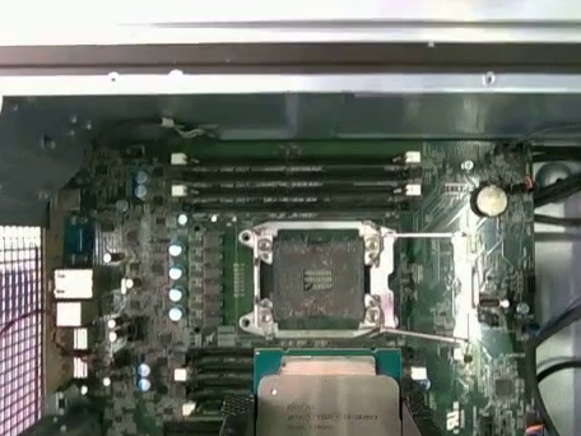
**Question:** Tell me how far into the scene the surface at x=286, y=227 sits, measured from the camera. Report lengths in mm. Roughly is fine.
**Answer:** 331

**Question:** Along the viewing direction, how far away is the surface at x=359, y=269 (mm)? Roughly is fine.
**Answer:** 328

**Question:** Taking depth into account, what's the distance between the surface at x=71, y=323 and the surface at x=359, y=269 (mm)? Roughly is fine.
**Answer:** 180

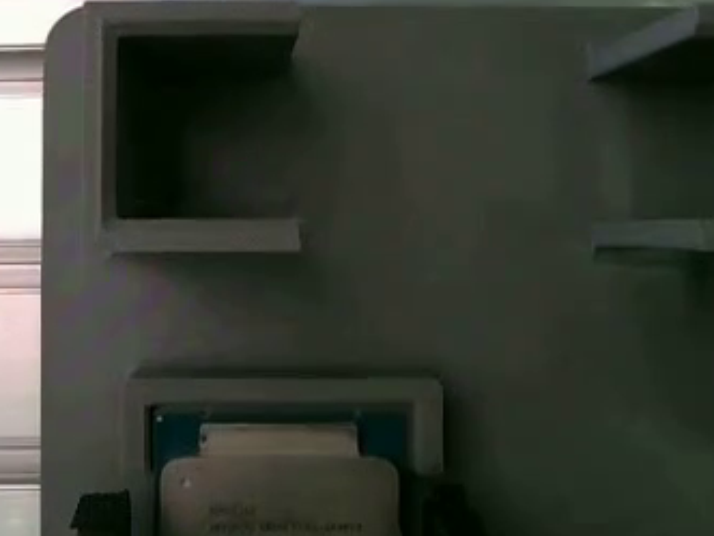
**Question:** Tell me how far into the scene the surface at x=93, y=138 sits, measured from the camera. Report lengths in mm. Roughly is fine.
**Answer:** 124

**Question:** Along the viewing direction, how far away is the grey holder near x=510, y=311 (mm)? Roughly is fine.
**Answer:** 175

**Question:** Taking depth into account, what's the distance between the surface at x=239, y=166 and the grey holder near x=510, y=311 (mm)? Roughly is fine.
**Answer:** 60

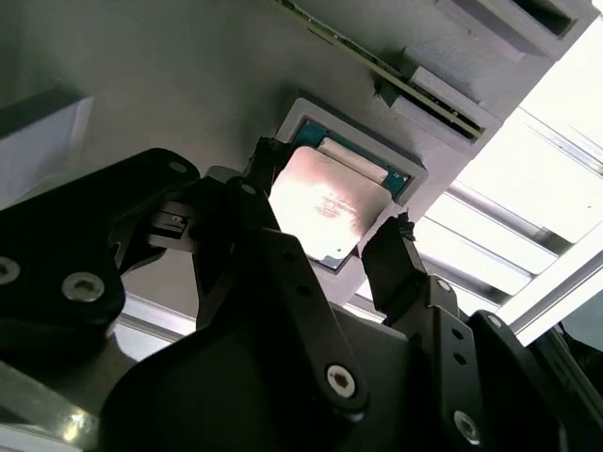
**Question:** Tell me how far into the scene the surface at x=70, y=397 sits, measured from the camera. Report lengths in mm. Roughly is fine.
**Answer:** 55

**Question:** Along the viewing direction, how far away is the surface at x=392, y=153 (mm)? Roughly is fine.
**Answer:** 140

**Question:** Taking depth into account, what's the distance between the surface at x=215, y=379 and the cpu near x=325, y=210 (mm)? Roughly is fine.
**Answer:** 96

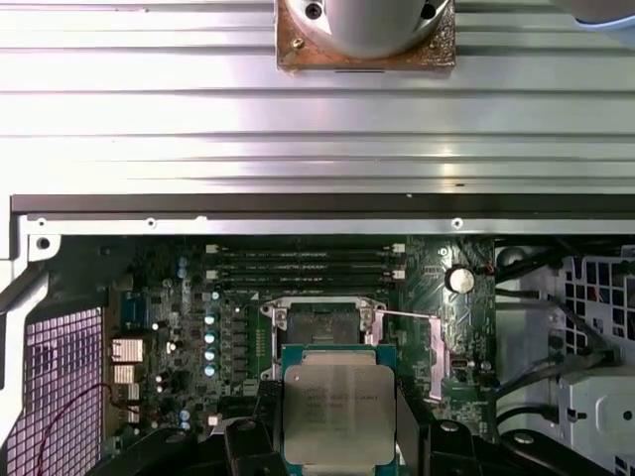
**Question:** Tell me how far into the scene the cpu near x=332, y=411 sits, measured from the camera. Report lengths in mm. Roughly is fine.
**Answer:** 151

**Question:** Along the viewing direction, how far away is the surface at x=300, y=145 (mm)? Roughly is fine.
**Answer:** 352

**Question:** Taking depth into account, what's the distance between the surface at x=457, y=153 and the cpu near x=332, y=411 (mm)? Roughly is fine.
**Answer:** 277

